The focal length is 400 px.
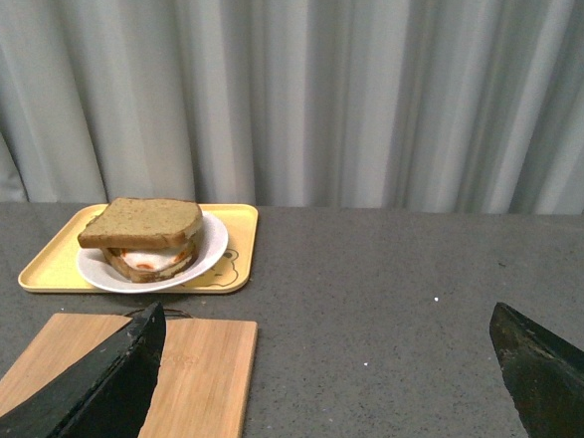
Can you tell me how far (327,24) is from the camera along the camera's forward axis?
23.75 inches

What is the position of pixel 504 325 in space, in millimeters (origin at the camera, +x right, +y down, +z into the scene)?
(51, 25, 94)

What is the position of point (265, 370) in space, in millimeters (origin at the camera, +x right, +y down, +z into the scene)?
(-28, 158, 410)

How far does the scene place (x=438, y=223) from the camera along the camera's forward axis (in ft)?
2.219

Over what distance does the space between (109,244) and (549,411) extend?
501 millimetres

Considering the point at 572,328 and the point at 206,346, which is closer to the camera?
the point at 206,346

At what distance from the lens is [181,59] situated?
624 mm

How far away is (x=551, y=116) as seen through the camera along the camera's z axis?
0.651 m

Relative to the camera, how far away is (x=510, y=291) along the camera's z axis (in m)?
0.520

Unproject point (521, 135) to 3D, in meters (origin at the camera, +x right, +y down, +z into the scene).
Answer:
(0.370, -0.134, 0.640)

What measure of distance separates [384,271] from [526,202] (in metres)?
0.362

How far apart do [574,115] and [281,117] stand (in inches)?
18.45

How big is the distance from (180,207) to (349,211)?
1.005 feet

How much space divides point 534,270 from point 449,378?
0.852ft

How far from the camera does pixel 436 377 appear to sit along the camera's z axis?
40.1cm

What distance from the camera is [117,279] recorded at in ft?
1.652

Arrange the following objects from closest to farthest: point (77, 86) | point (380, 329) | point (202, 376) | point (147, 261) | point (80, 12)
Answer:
point (202, 376) < point (380, 329) < point (147, 261) < point (80, 12) < point (77, 86)

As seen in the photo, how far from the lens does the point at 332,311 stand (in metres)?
0.485

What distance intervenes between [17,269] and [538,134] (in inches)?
33.41

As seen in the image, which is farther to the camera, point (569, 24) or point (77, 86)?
point (77, 86)

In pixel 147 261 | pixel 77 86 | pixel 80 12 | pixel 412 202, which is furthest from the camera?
pixel 412 202

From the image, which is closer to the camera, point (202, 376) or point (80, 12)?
point (202, 376)

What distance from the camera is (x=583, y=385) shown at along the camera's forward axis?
2.84 inches
